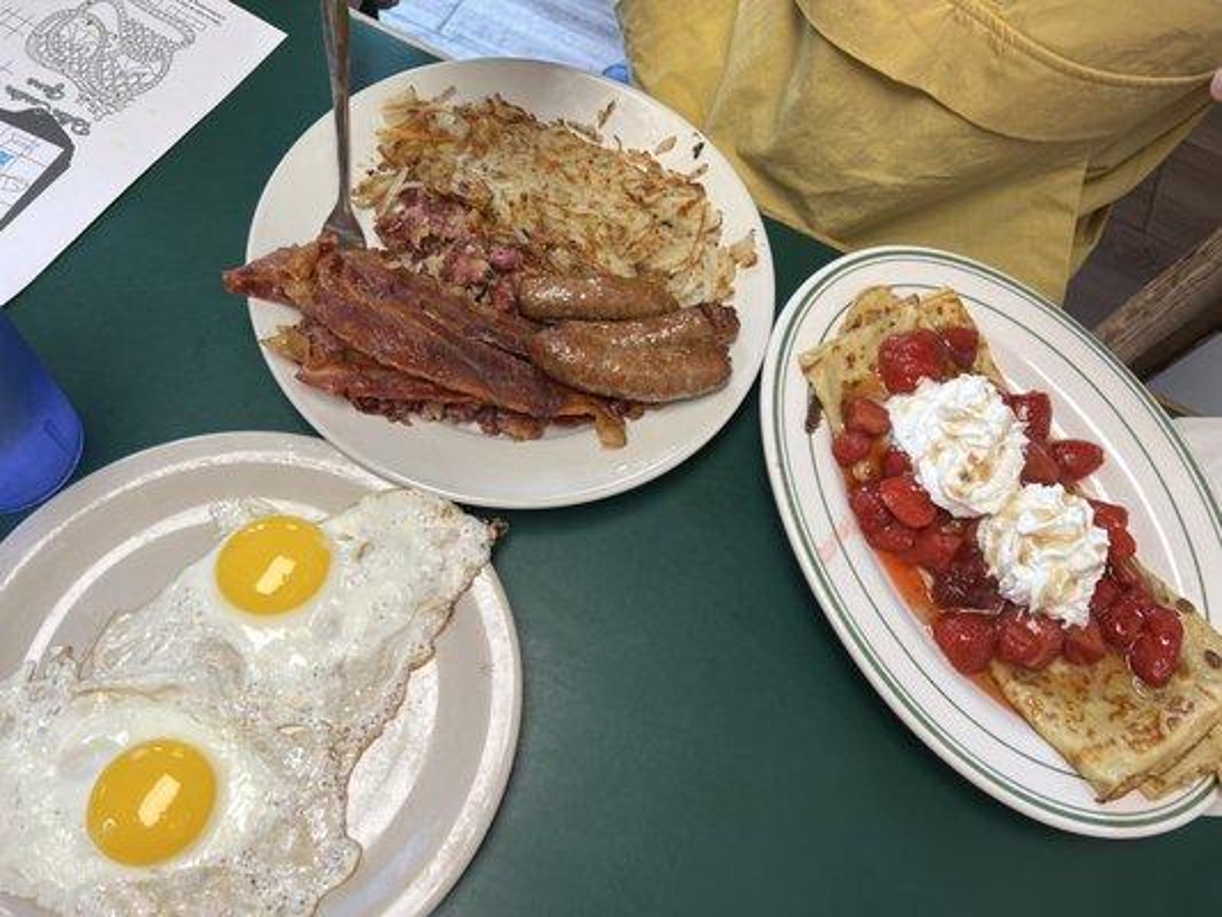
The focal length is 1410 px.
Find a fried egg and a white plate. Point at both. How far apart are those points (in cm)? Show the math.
Fried egg: at (303, 610), depth ≈ 61.4 cm
White plate: at (457, 445), depth ≈ 65.0 cm
Difference in the image plane ≈ 9.6 cm
Depth difference = 65.0 − 61.4 = 3.6 cm
Straight-line distance = √(difference in the image plane² + depth difference²) = √(9.6² + 3.6²) = 10.3 cm
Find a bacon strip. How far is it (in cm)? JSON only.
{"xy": [413, 335], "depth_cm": 65.8}
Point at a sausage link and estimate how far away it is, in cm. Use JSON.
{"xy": [629, 365], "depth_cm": 65.9}
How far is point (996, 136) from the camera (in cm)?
70.9
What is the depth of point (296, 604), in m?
0.612
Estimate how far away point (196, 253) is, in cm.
71.2
